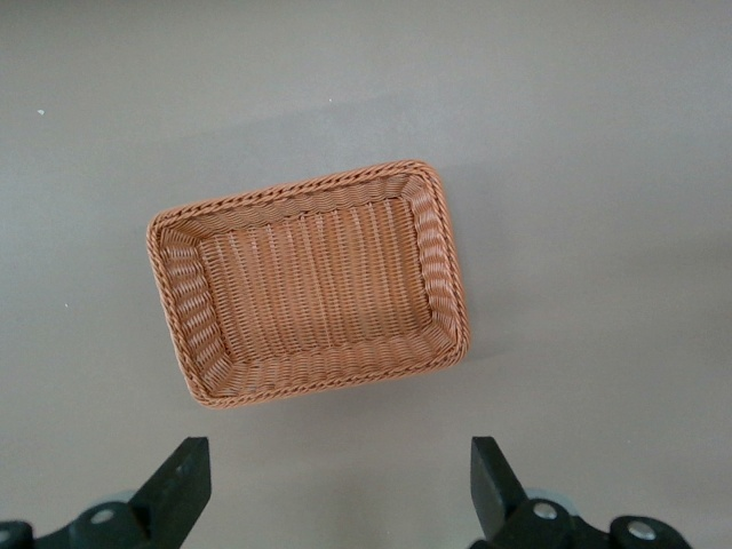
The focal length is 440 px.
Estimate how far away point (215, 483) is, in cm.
60.7
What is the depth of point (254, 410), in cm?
59.1
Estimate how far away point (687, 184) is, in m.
0.543
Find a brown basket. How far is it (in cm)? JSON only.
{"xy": [313, 285], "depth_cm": 56.2}
